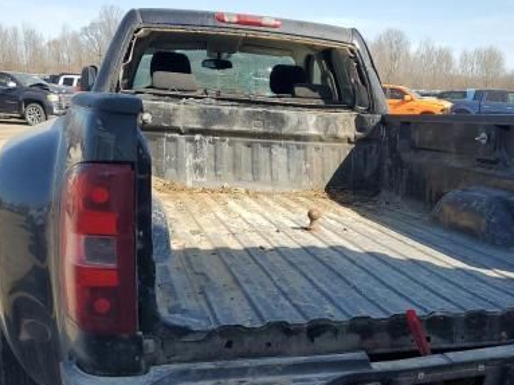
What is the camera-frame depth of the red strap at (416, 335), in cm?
213.7
